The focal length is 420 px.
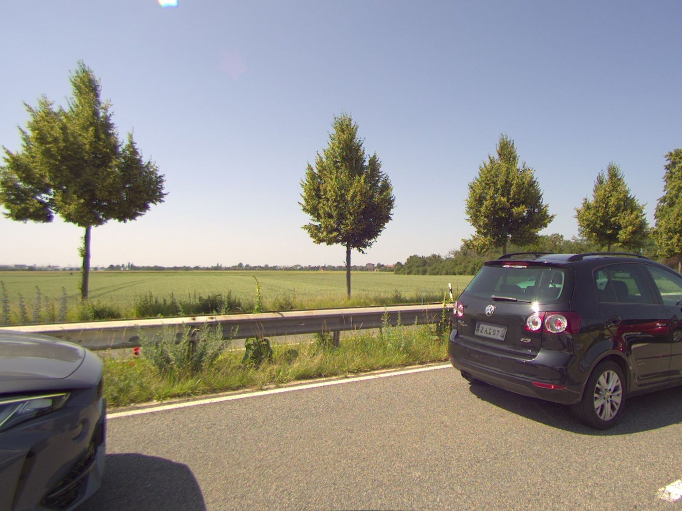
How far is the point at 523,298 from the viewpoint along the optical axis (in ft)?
12.4

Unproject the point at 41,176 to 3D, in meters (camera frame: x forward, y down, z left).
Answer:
(16.68, -2.86, 11.20)

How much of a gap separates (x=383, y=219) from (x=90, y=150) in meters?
14.3

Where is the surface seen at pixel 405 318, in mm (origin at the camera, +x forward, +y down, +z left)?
(6770, 984, -1067)

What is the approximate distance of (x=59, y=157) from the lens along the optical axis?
1635cm

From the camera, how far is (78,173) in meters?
16.9

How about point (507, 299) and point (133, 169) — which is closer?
point (507, 299)

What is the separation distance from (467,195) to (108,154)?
22512 mm

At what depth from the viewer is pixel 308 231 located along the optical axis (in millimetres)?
21598

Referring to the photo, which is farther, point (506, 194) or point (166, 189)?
point (506, 194)

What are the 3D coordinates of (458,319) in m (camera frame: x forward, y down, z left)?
(4.50, 0.68, -1.29)

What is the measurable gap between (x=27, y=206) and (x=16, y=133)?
285cm

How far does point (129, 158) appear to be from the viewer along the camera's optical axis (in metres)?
19.2

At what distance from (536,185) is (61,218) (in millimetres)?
26103

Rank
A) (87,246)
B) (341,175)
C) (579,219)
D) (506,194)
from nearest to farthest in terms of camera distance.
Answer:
(87,246), (341,175), (506,194), (579,219)

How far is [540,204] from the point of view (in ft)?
91.9

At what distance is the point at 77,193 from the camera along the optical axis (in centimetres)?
1657

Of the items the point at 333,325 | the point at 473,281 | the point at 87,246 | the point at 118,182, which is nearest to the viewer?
the point at 473,281

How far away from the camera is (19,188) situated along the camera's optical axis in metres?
17.0

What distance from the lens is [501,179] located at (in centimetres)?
2750

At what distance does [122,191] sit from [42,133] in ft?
10.6

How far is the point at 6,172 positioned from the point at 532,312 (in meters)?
19.9

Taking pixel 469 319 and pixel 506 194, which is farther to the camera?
pixel 506 194
